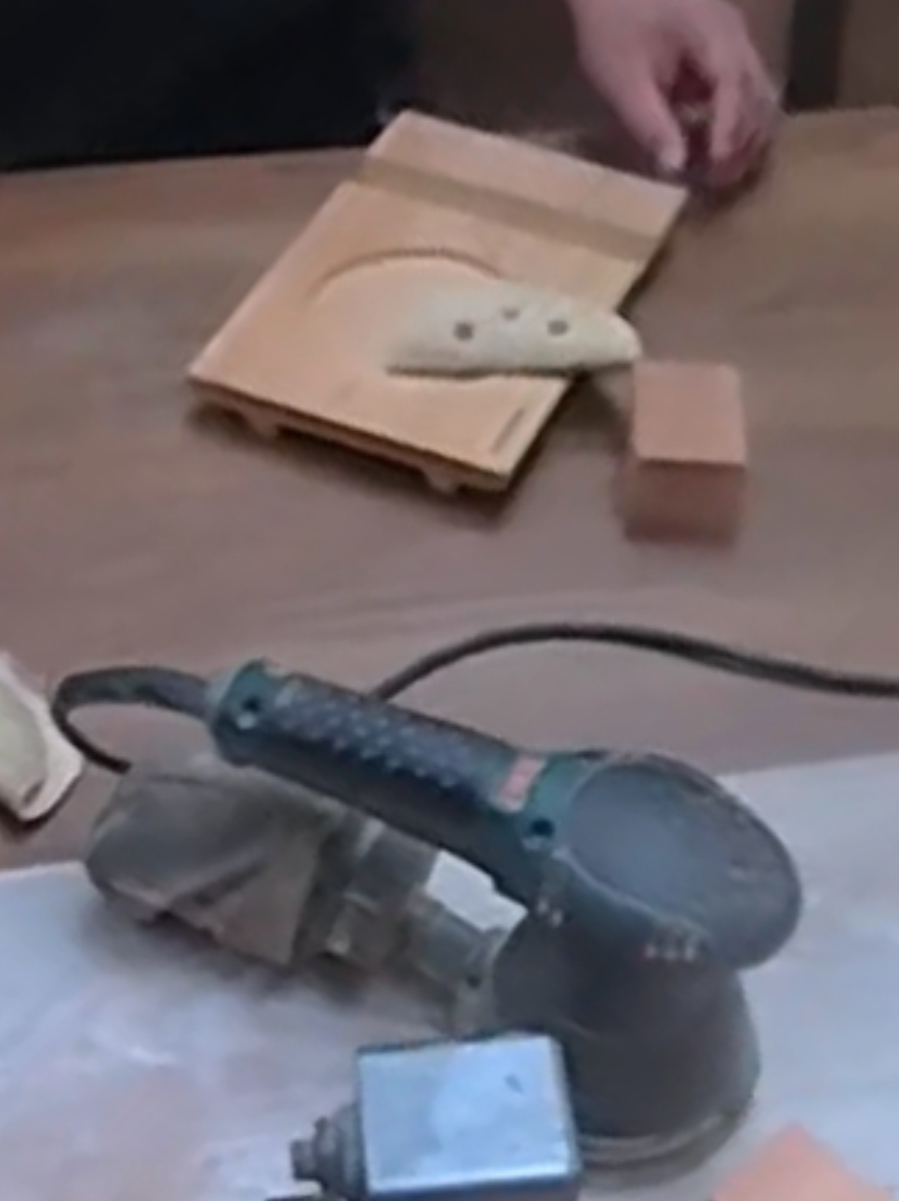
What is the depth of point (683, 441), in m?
0.897
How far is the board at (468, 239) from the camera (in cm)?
99.2
